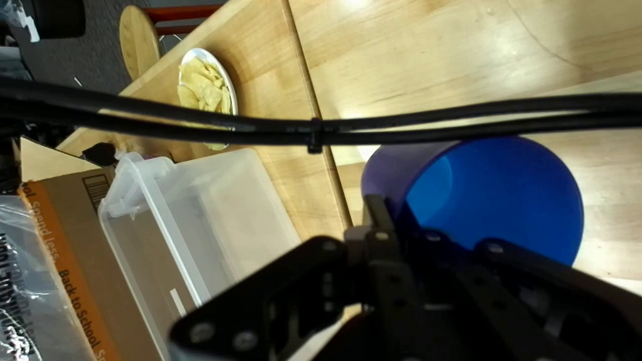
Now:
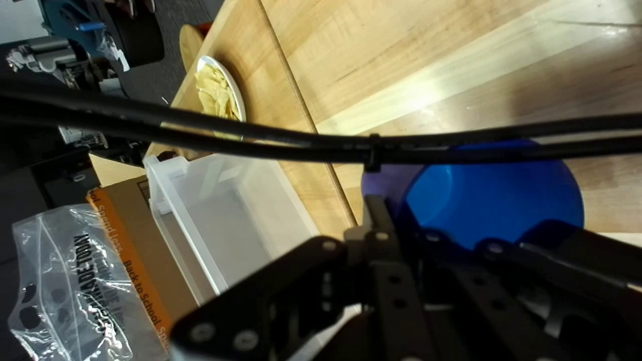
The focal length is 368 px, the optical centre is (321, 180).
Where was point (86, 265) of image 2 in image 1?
[2, 273]
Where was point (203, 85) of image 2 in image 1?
[189, 80]
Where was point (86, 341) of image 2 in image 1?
out of view
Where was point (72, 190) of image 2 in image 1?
out of view
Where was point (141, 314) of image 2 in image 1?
[65, 333]
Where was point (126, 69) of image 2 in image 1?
[35, 40]
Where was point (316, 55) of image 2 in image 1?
[352, 72]
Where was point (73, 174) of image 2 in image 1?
out of view
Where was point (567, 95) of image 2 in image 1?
out of view
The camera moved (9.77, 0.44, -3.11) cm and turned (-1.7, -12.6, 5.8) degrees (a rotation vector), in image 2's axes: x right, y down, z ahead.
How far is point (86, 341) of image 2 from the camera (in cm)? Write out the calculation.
In image 1: out of view, so can't triangulate
Depth by eye ~ 64.7 cm
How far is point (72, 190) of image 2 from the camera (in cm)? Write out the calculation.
In image 1: out of view, so can't triangulate
Depth by eye ~ 484.5 cm
